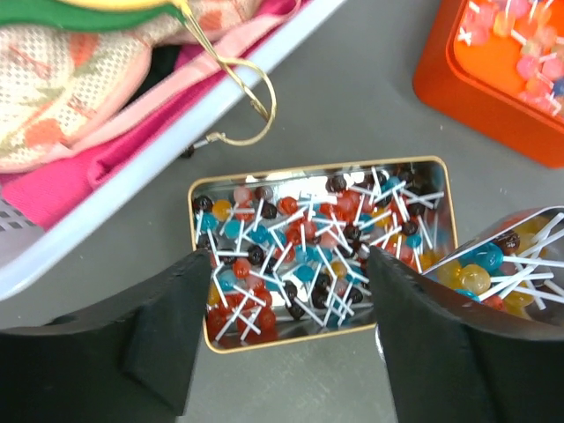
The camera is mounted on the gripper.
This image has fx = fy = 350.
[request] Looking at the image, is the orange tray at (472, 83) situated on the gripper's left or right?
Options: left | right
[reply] right
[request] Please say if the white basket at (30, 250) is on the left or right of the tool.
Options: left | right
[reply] left
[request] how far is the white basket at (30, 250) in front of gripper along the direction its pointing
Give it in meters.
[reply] 0.009 m
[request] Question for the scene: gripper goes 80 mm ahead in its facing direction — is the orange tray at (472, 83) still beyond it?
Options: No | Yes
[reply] Yes
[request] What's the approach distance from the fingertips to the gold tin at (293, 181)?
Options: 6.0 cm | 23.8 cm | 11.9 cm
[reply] 11.9 cm
